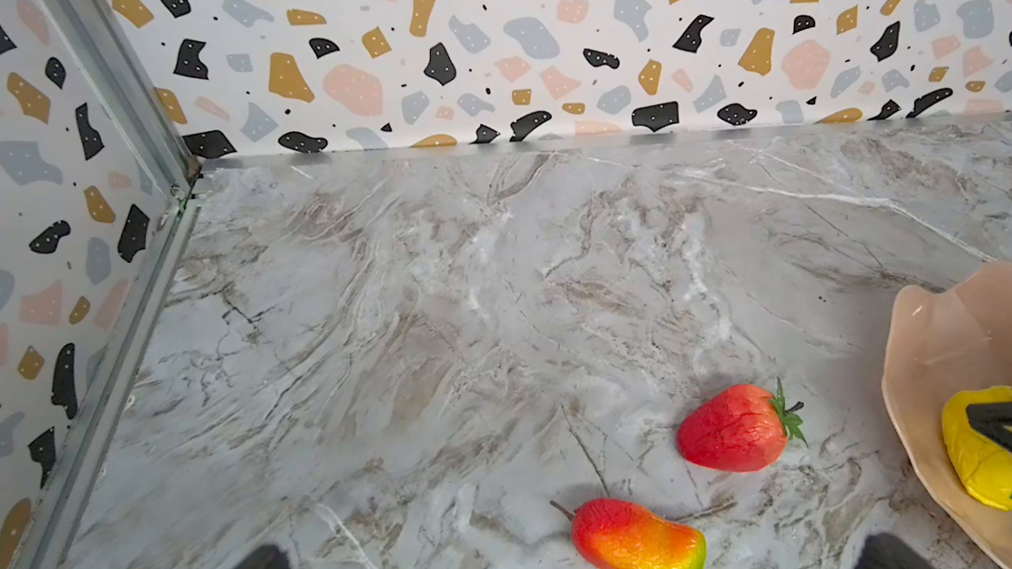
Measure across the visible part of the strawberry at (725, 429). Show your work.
Actual size ~ 8.7 cm
Edge pixels: (677, 436), (801, 420)
Size in pixels = sqrt((801 - 677)**2 + (436 - 420)**2) = 125 px
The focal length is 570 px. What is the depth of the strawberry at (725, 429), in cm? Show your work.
Distance = focal length * actual size / size in pixels = 570 * 8.7 / 125 = 39.7 cm
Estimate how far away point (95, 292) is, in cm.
50.3
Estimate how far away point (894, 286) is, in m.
0.525
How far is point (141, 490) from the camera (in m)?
0.388
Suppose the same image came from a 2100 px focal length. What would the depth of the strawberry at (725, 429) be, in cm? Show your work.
Distance = focal length * actual size / size in pixels = 2100 * 8.7 / 125 = 146.2 cm
